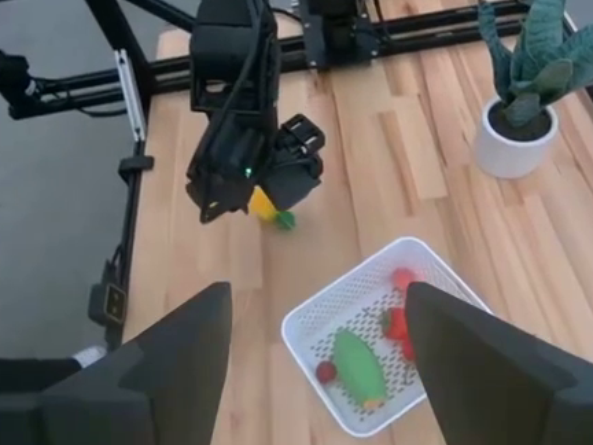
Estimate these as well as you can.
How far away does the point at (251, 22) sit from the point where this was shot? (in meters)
Roughly 0.387 m.
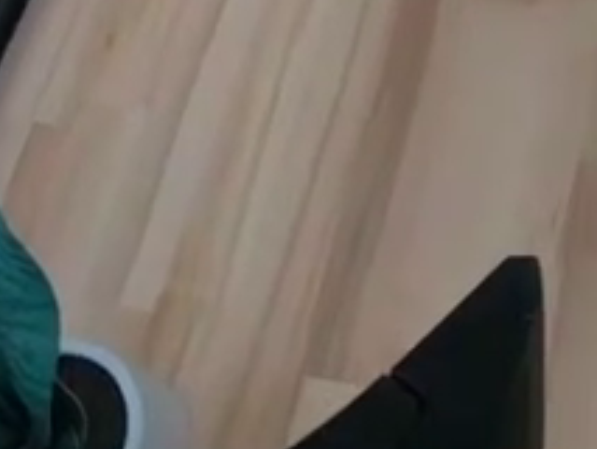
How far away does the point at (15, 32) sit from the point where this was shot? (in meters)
Roughly 0.664 m.
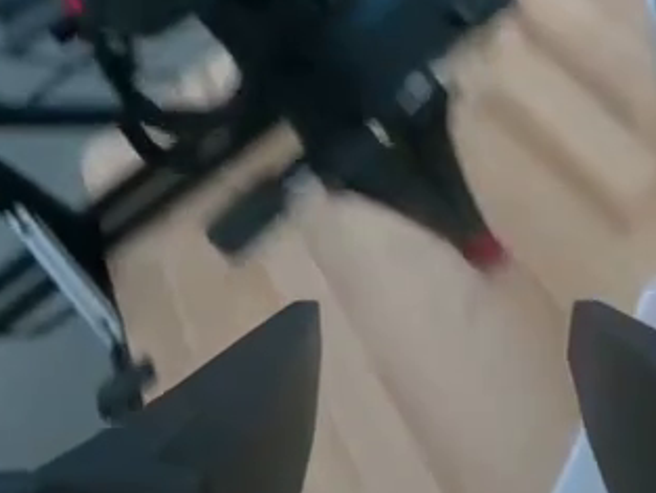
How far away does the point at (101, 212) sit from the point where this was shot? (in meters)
Roughly 0.773 m.
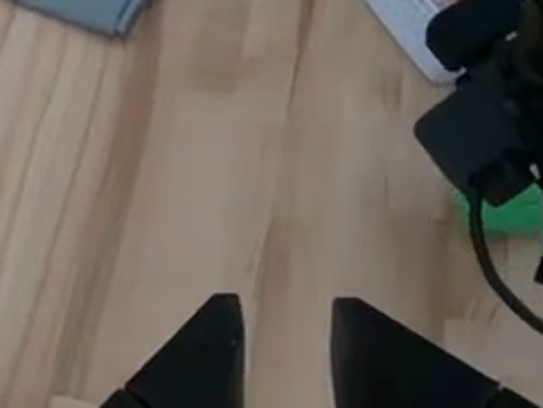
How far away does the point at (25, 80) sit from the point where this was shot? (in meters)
Roughly 0.617 m.
